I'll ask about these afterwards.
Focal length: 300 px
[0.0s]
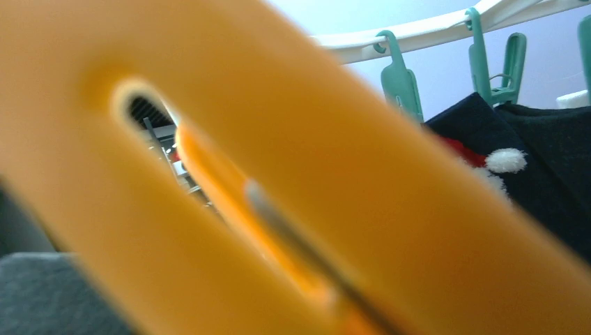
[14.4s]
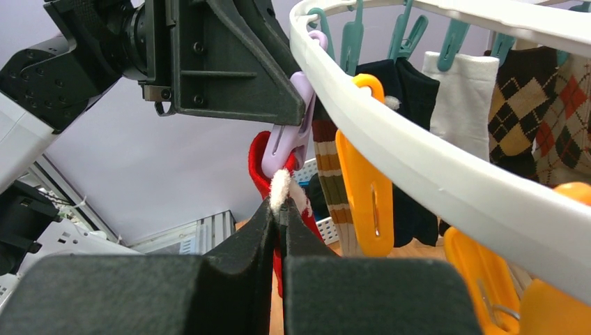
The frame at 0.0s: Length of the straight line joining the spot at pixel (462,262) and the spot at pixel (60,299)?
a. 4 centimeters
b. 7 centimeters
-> a
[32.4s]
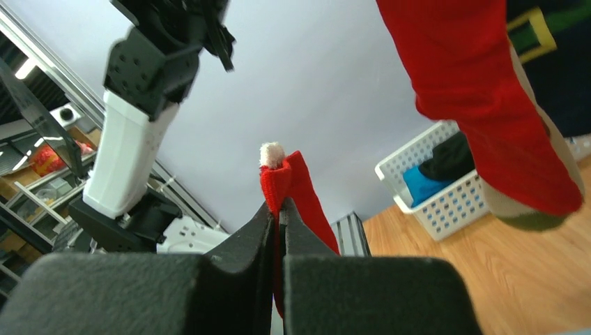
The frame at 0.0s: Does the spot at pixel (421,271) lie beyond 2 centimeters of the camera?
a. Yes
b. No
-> a
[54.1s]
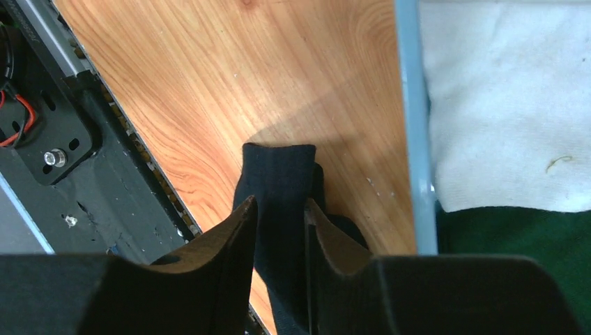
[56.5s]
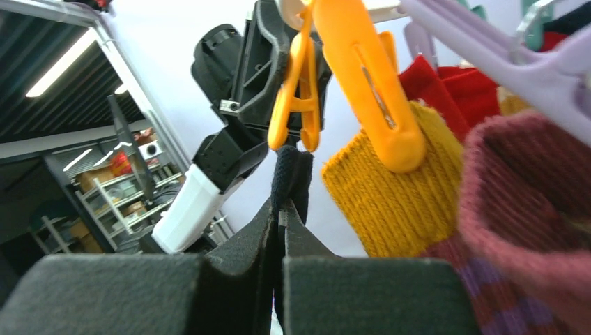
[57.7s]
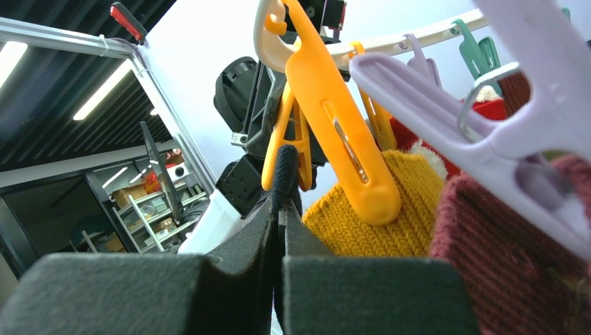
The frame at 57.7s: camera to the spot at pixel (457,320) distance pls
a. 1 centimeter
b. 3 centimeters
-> b
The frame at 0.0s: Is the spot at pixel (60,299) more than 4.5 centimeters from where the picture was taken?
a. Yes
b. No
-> b
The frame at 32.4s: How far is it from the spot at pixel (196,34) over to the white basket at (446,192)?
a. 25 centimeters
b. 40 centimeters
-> b
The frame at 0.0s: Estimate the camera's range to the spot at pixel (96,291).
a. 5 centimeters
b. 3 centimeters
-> b
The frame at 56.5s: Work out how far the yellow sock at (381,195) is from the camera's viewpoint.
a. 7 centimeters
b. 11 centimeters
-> b
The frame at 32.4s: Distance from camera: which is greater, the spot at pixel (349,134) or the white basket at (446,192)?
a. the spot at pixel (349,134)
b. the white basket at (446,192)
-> a
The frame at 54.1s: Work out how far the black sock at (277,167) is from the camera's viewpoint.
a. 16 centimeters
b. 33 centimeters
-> a
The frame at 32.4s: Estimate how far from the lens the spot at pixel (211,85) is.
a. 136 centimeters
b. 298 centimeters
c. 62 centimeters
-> c
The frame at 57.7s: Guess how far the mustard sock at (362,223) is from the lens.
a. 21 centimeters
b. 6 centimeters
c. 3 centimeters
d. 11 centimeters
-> d
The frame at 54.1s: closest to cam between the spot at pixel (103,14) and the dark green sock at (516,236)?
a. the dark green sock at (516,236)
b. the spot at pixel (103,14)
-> a
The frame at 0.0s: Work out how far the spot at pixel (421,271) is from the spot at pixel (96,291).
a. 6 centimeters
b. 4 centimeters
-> b
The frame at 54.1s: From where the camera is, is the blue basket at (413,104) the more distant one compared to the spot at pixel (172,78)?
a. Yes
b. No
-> b
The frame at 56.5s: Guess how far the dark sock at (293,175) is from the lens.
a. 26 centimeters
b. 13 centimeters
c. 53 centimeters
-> b
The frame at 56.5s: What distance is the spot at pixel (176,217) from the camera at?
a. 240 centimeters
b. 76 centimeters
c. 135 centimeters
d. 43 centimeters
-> d
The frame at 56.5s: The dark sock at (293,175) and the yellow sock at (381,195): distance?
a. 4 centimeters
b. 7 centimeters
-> a
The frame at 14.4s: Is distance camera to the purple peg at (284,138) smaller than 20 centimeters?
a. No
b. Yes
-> b
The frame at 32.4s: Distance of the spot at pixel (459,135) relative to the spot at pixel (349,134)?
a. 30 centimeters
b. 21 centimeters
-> b
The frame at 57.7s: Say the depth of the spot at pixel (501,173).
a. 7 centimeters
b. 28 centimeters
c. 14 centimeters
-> a
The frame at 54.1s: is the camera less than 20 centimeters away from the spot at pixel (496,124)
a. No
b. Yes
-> b
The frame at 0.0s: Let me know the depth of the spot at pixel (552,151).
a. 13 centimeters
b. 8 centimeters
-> a
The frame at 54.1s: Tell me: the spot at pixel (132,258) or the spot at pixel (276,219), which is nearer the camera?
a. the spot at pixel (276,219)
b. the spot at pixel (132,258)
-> a
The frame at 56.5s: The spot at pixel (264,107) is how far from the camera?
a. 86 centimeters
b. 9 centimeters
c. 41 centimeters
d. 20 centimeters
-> d
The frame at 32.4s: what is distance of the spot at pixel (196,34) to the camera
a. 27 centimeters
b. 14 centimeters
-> a
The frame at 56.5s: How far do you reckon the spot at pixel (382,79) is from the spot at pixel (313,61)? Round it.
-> 6 centimeters.
